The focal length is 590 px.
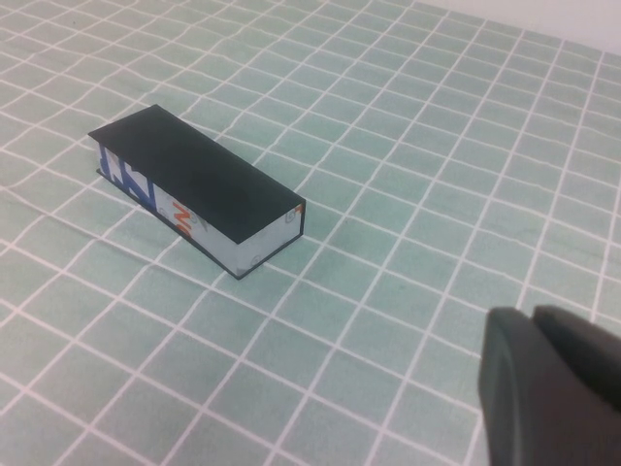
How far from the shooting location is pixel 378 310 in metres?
0.403

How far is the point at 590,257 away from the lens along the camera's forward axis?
0.457m

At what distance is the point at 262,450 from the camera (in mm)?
326

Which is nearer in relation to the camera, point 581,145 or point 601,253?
point 601,253

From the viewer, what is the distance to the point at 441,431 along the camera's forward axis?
1.121 ft

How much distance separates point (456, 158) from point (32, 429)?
40.3 centimetres

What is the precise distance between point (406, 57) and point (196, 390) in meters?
0.485

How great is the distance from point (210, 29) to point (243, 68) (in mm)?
101

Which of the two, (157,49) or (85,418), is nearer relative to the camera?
(85,418)

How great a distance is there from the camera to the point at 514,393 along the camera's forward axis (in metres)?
0.077

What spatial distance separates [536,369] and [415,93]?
576 millimetres

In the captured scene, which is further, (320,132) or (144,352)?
(320,132)

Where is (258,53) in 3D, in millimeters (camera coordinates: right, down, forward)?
(-57, -217, 669)

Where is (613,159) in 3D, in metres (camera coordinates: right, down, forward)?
(0.286, -0.081, 0.557)

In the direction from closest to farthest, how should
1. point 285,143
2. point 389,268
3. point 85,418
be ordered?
point 85,418
point 389,268
point 285,143

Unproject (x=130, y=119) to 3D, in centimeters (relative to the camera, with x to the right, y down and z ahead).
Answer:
(-14.5, -10.2, 48.0)

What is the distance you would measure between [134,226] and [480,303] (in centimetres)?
26.1

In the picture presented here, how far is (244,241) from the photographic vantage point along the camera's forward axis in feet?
1.292

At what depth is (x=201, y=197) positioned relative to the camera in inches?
16.49

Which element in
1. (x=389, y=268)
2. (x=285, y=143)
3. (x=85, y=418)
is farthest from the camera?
(x=285, y=143)

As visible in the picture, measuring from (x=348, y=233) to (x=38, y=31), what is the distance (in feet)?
1.507

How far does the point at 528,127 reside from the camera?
590mm

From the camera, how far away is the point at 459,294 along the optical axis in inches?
16.50
